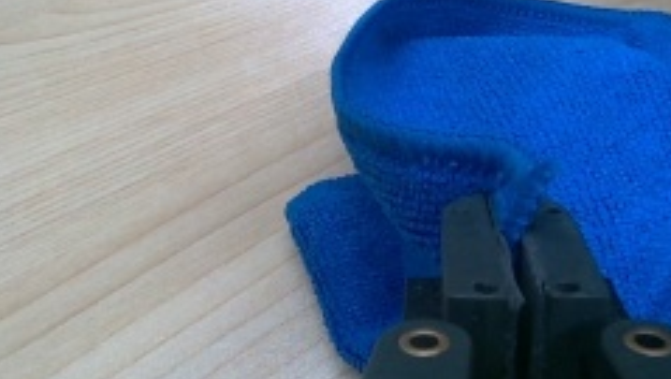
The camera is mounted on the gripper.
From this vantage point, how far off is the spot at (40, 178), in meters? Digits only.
0.188

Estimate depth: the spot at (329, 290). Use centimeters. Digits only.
14.7

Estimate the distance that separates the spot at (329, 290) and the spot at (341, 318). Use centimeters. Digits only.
0.8

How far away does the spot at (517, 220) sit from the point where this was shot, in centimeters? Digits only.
9.6

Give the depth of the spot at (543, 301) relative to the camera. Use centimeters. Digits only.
7.4

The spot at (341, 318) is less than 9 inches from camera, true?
Yes

